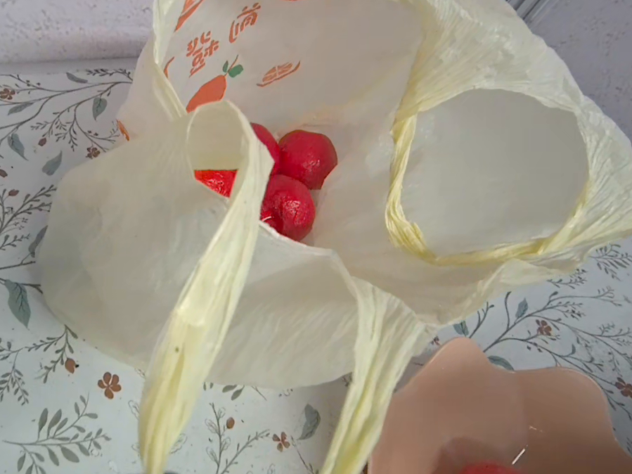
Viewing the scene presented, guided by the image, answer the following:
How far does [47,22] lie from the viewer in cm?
43.4

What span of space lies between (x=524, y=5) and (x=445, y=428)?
693mm

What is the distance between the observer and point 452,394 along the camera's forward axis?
39.0 cm

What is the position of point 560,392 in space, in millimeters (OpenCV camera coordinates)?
(161, 103, 411)

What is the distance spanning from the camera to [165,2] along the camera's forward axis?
20.8 centimetres

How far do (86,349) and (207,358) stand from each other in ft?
0.84

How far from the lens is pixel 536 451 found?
0.41 metres

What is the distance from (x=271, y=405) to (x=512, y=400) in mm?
174

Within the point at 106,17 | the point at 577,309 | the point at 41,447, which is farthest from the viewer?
the point at 577,309

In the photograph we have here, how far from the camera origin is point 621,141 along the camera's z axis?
317mm

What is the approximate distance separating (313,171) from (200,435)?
236 mm

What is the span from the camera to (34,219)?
34.0 cm

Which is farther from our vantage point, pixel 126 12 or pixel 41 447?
pixel 126 12

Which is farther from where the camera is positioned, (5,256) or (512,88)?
(5,256)

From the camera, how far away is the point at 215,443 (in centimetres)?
32.2

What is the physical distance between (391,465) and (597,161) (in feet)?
0.68

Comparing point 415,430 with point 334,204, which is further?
point 334,204

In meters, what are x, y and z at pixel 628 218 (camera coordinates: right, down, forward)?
(0.156, -0.010, 0.322)

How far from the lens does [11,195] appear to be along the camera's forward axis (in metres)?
0.34

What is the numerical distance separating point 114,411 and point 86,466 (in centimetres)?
3.7

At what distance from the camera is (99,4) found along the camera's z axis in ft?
1.50

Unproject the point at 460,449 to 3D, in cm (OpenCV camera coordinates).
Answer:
(9.5, 14.3, 39.6)

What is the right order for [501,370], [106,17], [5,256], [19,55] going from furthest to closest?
[106,17] → [19,55] → [501,370] → [5,256]
